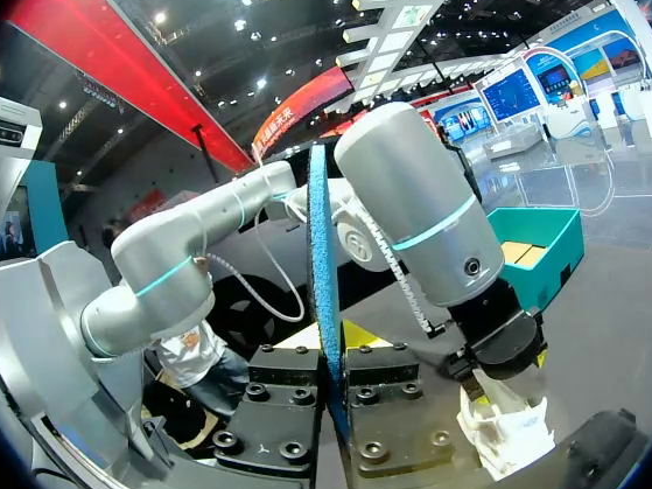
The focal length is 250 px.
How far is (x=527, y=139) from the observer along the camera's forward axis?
422.6 cm

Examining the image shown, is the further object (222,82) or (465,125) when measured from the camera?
(465,125)

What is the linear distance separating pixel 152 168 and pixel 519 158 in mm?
9595

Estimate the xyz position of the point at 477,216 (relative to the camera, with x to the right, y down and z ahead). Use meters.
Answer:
(0.129, -0.023, 0.182)

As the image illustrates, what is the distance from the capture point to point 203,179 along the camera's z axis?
20.000 ft

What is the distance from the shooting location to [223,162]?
6330 mm

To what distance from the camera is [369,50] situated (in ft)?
17.676

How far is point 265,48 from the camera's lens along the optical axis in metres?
4.346

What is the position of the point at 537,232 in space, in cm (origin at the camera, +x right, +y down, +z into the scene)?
(67.8, -2.8, 58.3)

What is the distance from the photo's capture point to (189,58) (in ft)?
11.944

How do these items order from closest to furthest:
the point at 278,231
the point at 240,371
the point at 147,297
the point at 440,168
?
the point at 440,168
the point at 147,297
the point at 240,371
the point at 278,231

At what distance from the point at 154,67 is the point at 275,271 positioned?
489.5 centimetres

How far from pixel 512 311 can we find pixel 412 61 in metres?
8.757

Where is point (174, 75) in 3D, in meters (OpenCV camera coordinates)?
(-3.332, -3.584, 3.663)

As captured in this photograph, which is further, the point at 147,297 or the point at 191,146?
the point at 191,146

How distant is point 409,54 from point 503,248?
26.770 ft

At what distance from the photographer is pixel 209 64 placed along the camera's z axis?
160.46 inches

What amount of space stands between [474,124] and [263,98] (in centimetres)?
630.2

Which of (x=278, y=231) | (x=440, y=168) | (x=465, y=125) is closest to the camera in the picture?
(x=440, y=168)

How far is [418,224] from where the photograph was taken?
0.613ft

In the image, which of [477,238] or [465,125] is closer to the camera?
[477,238]

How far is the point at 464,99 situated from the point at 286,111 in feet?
17.955

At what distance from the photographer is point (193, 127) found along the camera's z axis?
5378 mm
